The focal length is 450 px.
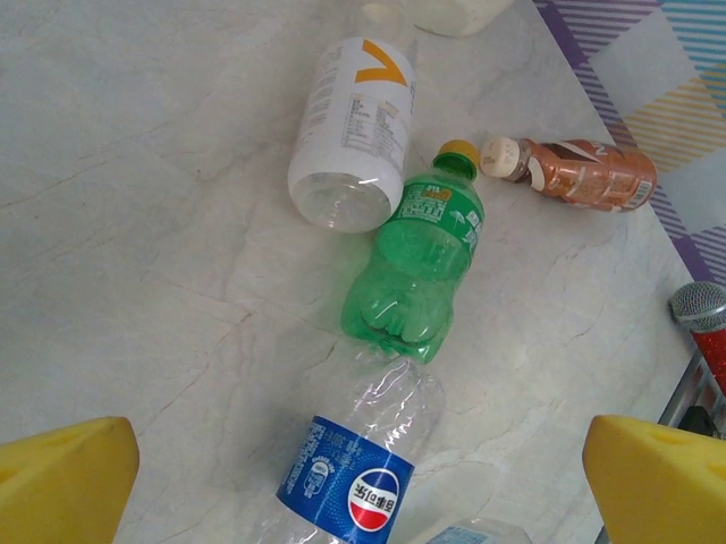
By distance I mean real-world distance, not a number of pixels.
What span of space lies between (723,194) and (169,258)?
61.7 centimetres

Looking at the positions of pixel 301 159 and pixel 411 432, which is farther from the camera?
pixel 301 159

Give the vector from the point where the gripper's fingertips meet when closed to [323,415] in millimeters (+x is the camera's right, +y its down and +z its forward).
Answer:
(-18, 38, 137)

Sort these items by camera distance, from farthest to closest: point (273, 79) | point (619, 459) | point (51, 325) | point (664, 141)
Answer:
point (664, 141), point (273, 79), point (51, 325), point (619, 459)

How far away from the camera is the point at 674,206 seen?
1.865 ft

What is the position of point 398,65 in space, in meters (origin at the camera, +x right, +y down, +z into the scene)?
(0.025, -0.125, 0.265)

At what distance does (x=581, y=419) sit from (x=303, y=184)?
294 millimetres

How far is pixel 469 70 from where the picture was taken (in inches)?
16.18

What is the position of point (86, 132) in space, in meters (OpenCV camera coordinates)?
(-0.142, -0.075, 0.233)

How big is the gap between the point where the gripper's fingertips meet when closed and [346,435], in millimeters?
115

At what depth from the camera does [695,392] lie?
0.454 meters

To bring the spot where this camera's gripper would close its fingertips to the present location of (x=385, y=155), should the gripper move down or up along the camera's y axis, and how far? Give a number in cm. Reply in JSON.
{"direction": "up", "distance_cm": 9.8}

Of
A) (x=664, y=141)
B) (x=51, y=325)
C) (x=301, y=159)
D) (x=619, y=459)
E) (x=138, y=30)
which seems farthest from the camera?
(x=664, y=141)

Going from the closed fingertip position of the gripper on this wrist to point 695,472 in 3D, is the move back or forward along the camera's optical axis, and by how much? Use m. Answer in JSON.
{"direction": "back", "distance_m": 0.027}

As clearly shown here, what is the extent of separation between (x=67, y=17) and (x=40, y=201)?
111 mm

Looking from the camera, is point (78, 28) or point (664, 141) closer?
point (78, 28)

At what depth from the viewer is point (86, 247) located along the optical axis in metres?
0.218

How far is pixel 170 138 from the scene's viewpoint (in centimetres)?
25.4

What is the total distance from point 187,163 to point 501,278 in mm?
246

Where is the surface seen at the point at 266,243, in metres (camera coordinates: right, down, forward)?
(-0.054, -0.018, 0.266)

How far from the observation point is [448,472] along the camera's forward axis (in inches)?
11.21

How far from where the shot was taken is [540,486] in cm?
31.9

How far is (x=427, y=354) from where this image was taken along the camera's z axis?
0.800 ft

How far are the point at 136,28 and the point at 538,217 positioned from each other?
34.0cm

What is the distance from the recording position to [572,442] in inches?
13.65

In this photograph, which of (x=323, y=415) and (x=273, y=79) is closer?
(x=323, y=415)

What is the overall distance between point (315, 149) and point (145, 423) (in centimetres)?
16.0
